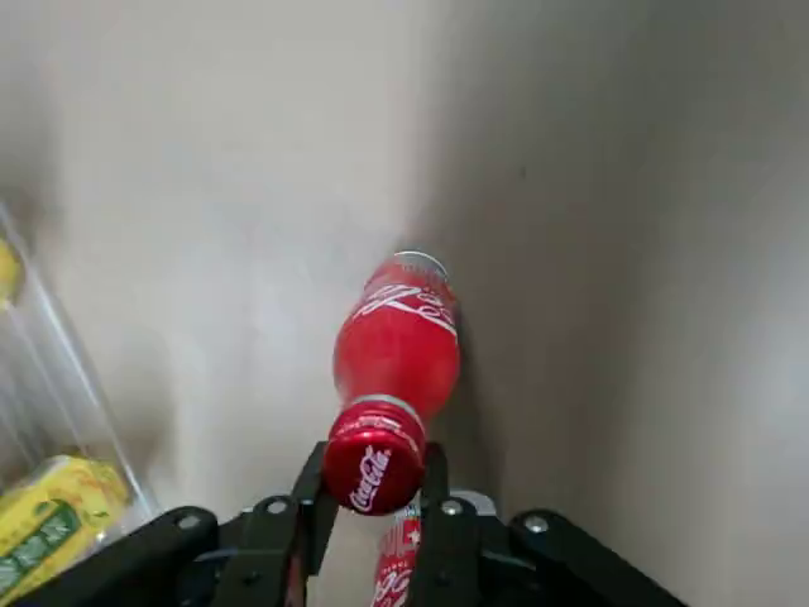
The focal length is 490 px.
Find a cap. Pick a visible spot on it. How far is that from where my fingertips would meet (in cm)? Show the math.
Where the fingertips would meet: pixel (380, 469), depth ≈ 15.6 cm
Cap: pixel (374, 449), depth ≈ 13.3 cm
Forward = object depth − fingertip depth = 13.3 − 15.6 = -2.3 cm
Right of the fingertips ≈ 0.0 cm
Down from the fingertips ≈ -1.3 cm
Total distance = √(forward² + right² + down²) = √((-2.3)² + 0.0² + (-1.3)²) = 2.6 cm
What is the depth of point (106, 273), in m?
0.344
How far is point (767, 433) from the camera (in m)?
0.343
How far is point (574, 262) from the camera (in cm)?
32.3
